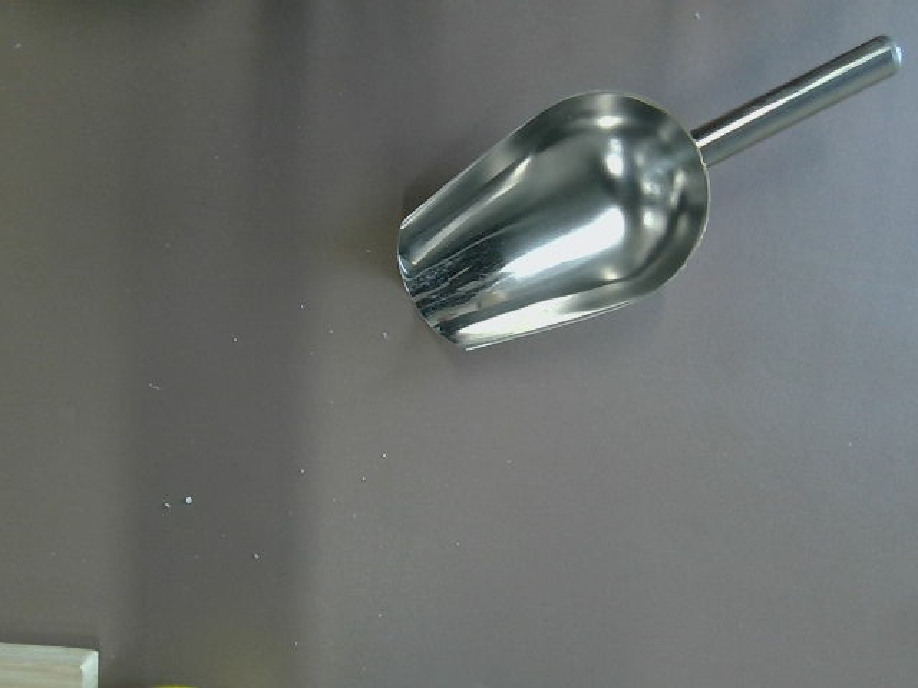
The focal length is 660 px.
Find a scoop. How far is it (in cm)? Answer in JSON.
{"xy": [561, 238], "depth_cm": 31.4}
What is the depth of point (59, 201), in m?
0.32
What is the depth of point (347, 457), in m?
0.34
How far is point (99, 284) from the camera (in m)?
0.33
